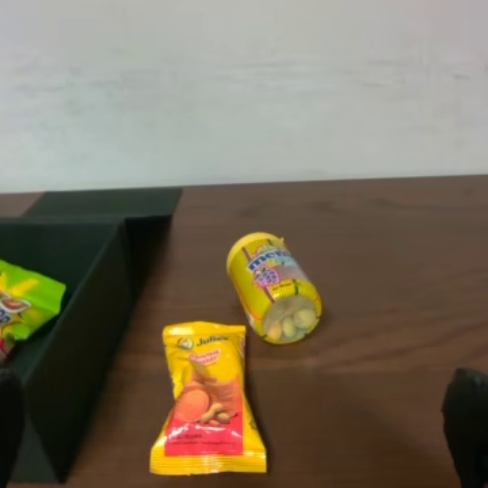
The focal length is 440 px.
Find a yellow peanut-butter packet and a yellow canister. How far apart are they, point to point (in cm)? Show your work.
Yellow peanut-butter packet: at (209, 442), depth ≈ 24.9 cm
Yellow canister: at (278, 293), depth ≈ 31.2 cm
Offset across the image ≈ 9.0 cm
Depth offset = 31.2 - 24.9 = 6.3 cm
Total distance = sqrt(offset across the image^2 + depth offset^2) = sqrt(9.0^2 + 6.3^2) = 11.0 cm
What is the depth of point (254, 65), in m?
0.54
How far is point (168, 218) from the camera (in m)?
0.53
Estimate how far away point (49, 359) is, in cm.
24.6
